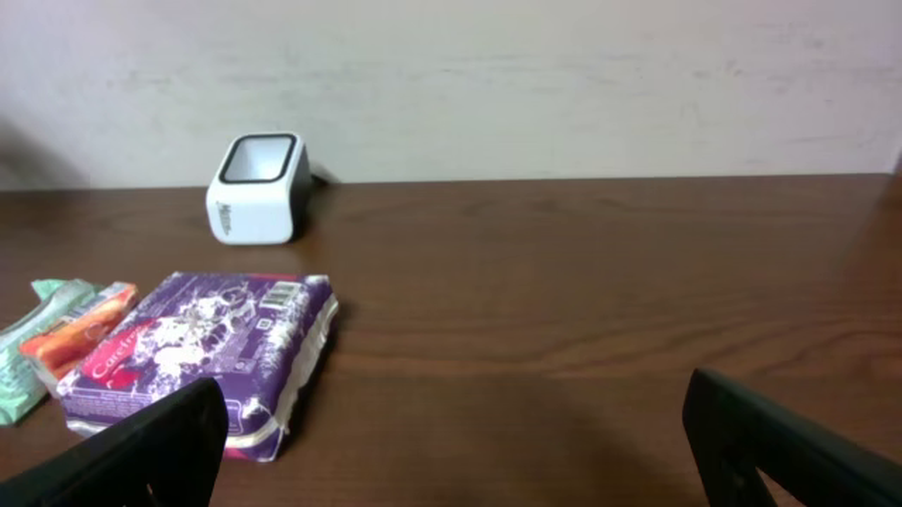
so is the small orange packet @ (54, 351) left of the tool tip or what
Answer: yes
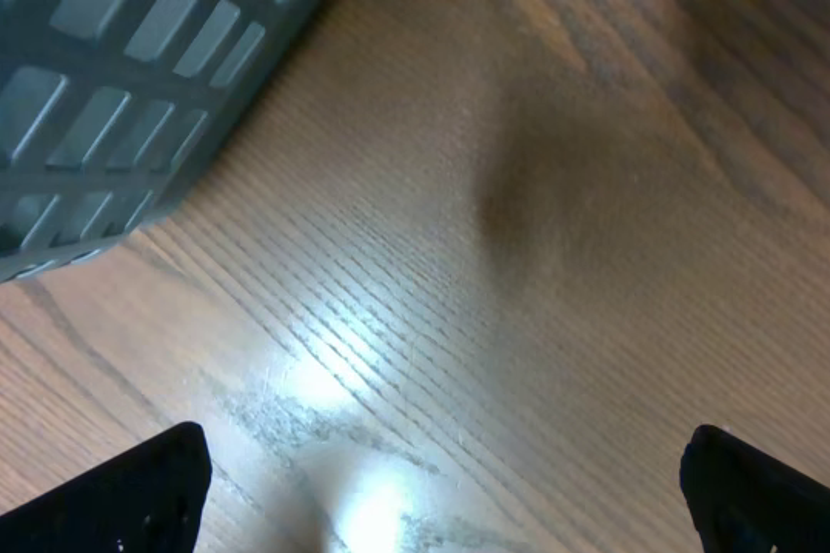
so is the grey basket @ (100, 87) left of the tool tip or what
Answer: yes
